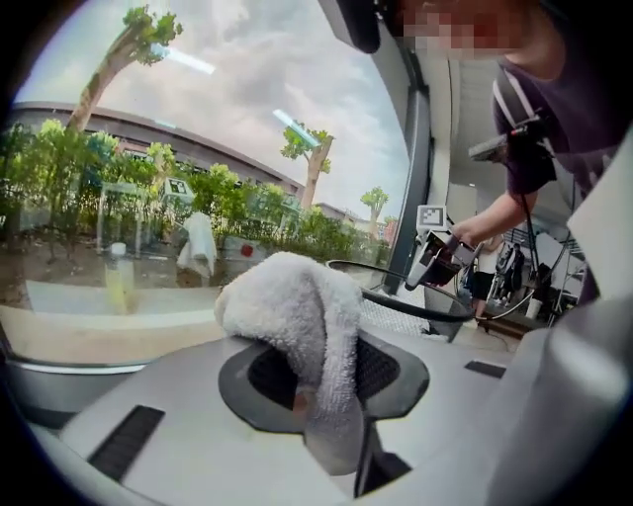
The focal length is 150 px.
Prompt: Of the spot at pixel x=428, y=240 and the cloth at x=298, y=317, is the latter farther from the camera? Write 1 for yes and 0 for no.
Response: 0

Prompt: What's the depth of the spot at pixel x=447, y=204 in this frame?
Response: about 1517mm

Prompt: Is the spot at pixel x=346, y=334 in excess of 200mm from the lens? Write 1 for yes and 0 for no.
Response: 0

